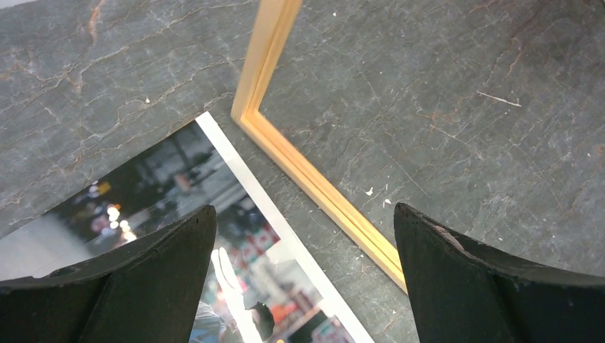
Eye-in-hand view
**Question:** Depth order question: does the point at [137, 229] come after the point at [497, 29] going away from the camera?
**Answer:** nope

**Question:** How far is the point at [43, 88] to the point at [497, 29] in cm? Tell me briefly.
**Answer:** Around 57.7 centimeters, point to point.

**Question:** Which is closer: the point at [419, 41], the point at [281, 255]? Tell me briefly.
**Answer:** It's the point at [281, 255].

